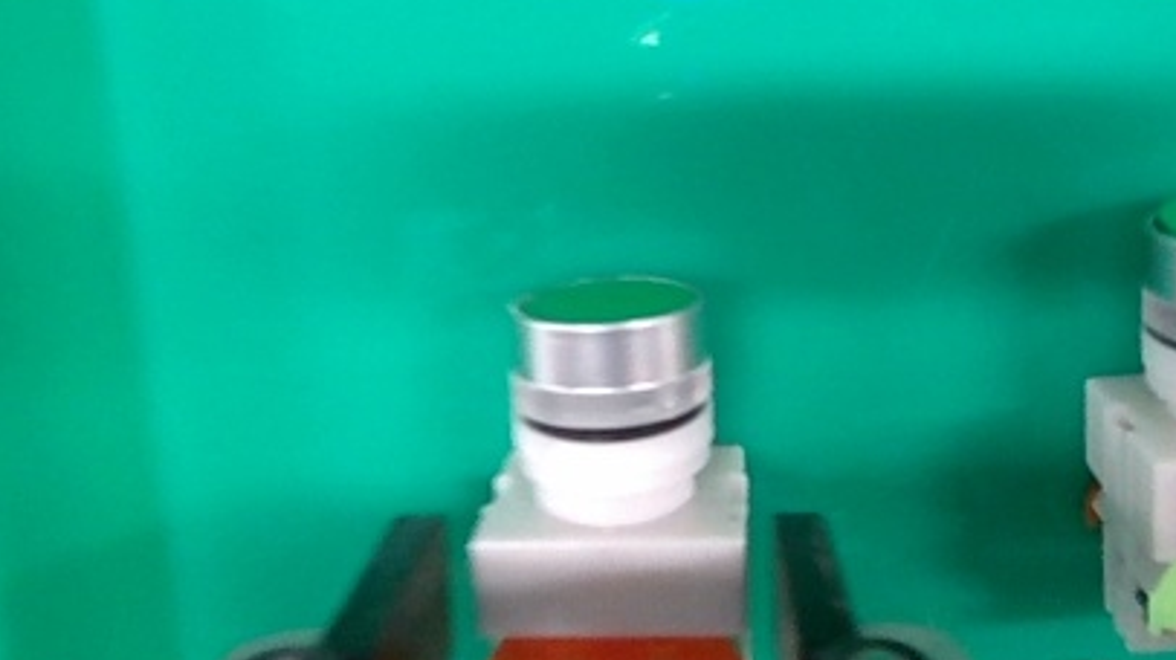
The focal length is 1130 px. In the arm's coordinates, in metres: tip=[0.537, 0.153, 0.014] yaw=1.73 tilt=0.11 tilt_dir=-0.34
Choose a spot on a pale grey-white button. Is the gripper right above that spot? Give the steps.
Pale grey-white button: at (609, 493)
Spot straight below the gripper: (610, 624)
Gap right in the image ≈ 0.002 m
Gap up in the image ≈ 0.024 m
Image right, in the arm's axes = (cos(yaw), sin(yaw)) = (cos(1.73), sin(1.73)) = (-0.159, 0.987)
Image up, in the arm's axes = (-sin(yaw), cos(yaw)) = (-0.987, -0.159)
Move = gap right × image right + gap up × image up = 0.002 × (-0.159, 0.987) + 0.024 × (-0.987, -0.159) = (-0.024, -0.002) m
Target = tip + move = (0.537, 0.153) + (-0.024, -0.002) = (0.513, 0.151) m
Length of the move = √((-0.024)² + (-0.002)²) = 0.024 m
Lined up (within 0.02 m)? 0.024 ≥ 0.02, so no
